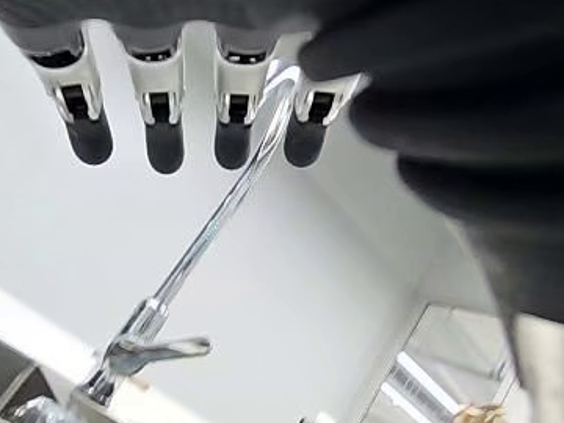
Query: Need depth of the spot at x=547, y=176 from the camera. (in centimeters)
Result: ~8.5 cm
Query: What's the camera depth reading for the spot at x=503, y=79 in centimeters?
Result: ~7.5 cm
Query: Tell me the distance between the camera and the spot at x=456, y=36. (in centimeters)
Result: ~7.0 cm
Query: how far away is the spot at x=495, y=101 from the camera in this shot
(in centimeters)
Result: ~7.6 cm
Query: Please report the distance between the lens and the spot at x=539, y=212. (in centimeters)
Result: ~8.8 cm
Query: Range to the spot at x=563, y=74 in centimeters?
Result: ~7.1 cm
